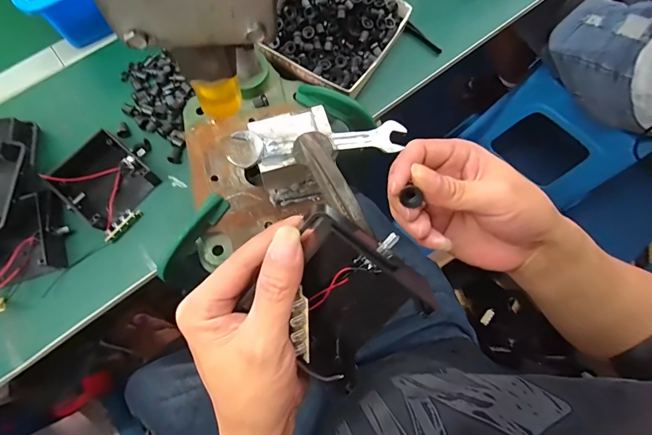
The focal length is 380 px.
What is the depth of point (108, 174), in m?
0.418
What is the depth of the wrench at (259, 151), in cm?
33.9
